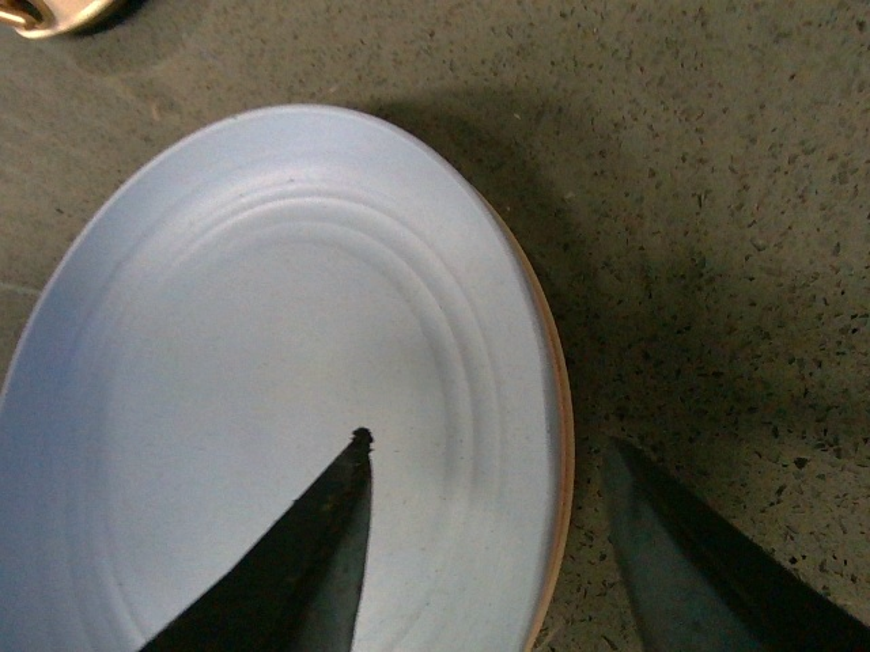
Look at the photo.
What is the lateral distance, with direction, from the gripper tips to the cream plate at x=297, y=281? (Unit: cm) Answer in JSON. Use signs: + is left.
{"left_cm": 5.7}
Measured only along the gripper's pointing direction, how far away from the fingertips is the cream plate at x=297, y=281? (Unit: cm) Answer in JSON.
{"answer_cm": 9.7}
